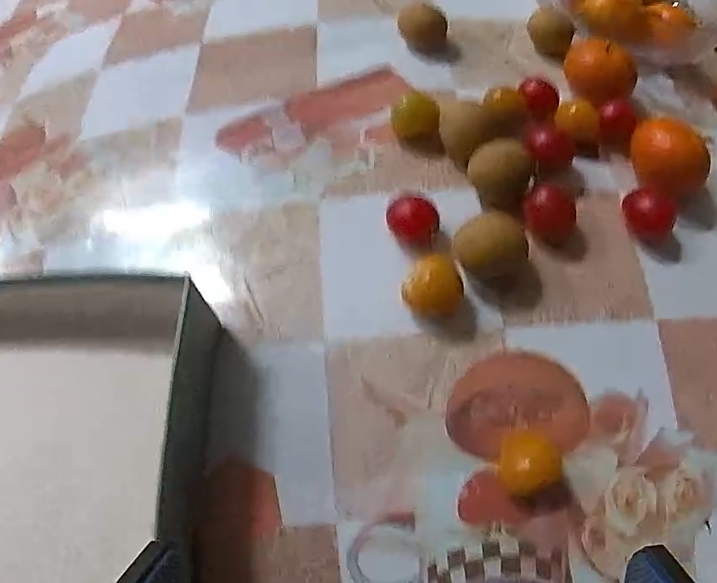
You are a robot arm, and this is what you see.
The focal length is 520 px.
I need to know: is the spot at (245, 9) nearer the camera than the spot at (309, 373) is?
no

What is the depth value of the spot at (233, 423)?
around 17.9 centimeters

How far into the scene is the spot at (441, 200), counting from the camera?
around 21.4 centimeters

